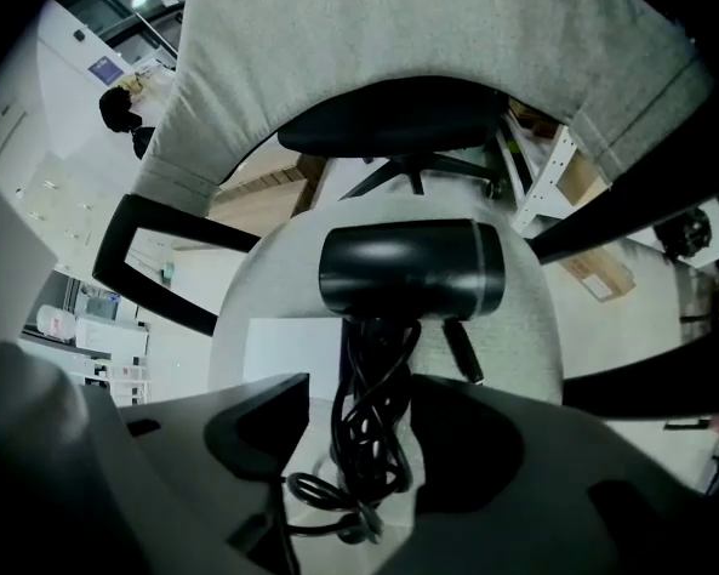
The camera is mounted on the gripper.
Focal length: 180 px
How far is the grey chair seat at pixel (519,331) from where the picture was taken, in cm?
12.0
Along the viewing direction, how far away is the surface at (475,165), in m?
0.523
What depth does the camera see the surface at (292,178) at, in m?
0.818
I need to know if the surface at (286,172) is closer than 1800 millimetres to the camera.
yes
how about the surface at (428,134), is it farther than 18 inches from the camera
no
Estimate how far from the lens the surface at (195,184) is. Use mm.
177
